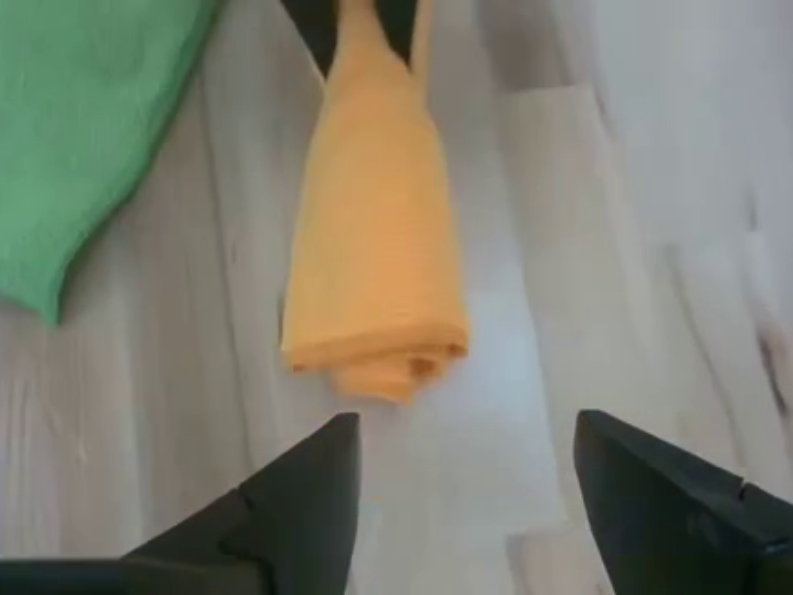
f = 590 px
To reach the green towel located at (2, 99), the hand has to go left.
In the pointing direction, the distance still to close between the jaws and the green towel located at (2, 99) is 11.3 cm.
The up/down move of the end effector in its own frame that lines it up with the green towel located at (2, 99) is 5.9 cm up.
